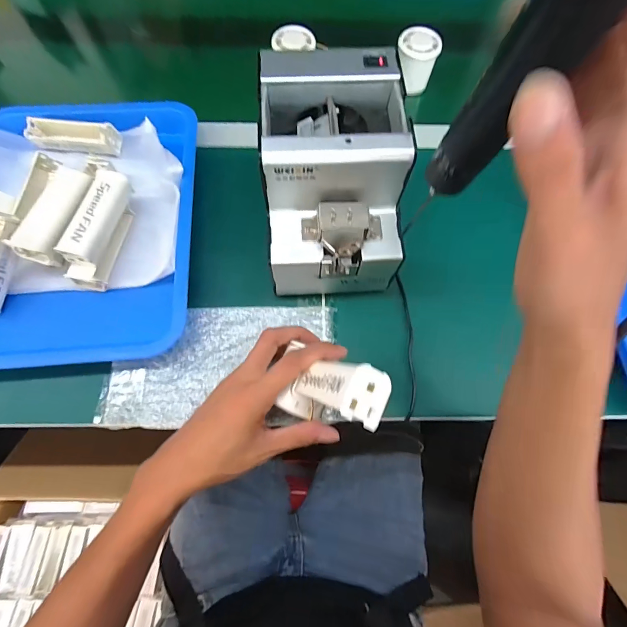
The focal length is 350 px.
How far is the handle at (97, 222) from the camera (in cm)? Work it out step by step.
Endpoints: (121, 173), (72, 262)
Actual size ≈ 10.6 cm
Size in pixels = √((121 − 72)² + (262 − 173)²) = 102 px
Depth = focal length × actual size / size in pixels = 350 × 10.6 / 102 = 36.4 cm
